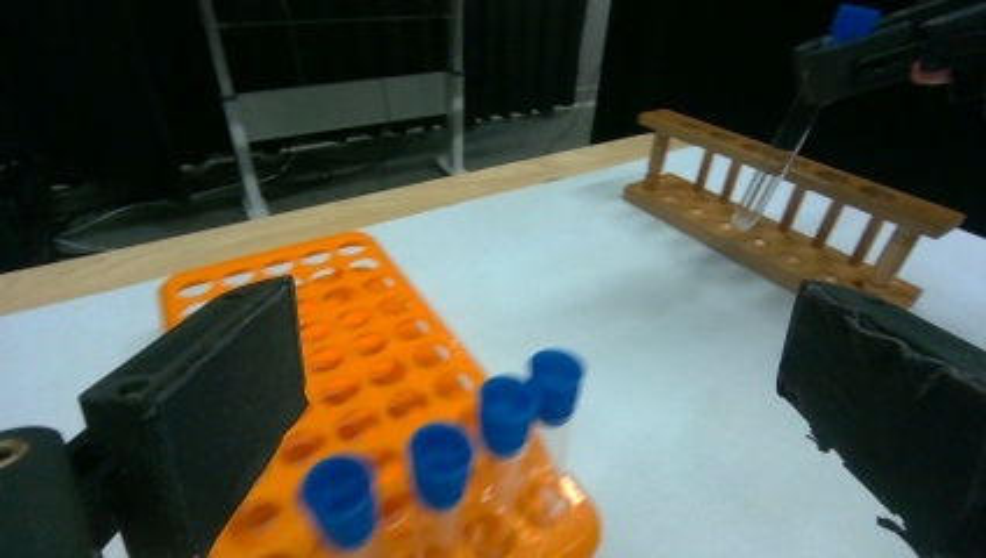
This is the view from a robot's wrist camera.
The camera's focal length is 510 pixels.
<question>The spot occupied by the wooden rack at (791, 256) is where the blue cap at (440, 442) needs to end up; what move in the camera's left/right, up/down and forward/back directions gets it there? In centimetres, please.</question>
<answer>25.2 to the right, 5.8 up, 27.6 forward</answer>
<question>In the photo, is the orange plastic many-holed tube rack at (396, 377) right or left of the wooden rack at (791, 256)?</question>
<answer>left</answer>
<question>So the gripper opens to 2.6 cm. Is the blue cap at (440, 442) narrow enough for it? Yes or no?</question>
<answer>yes</answer>
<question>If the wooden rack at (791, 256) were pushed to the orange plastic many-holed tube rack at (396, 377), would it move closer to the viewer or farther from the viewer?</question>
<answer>closer</answer>
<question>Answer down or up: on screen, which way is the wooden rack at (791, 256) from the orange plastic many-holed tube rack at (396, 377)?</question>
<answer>up</answer>
